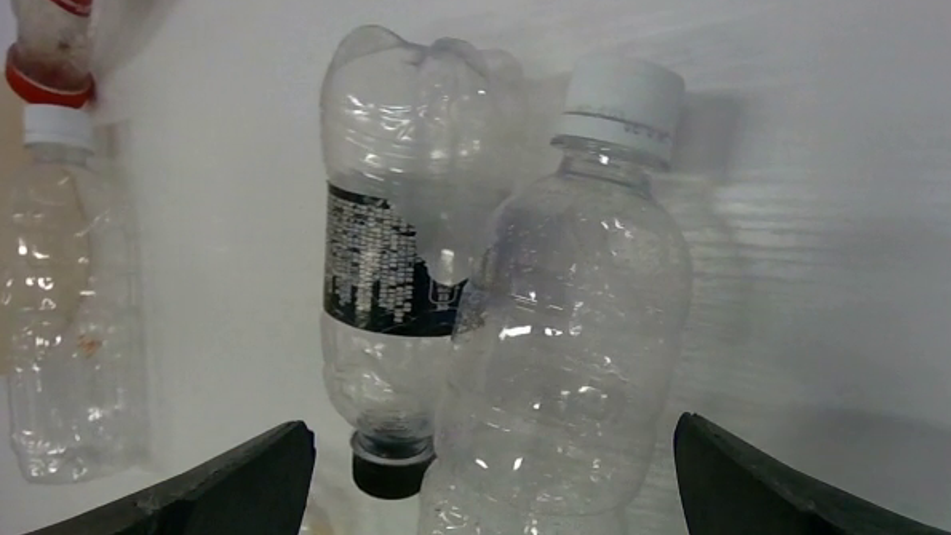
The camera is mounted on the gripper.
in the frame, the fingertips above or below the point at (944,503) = above
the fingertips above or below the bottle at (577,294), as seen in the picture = below
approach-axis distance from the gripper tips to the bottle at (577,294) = 5 centimeters
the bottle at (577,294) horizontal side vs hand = right
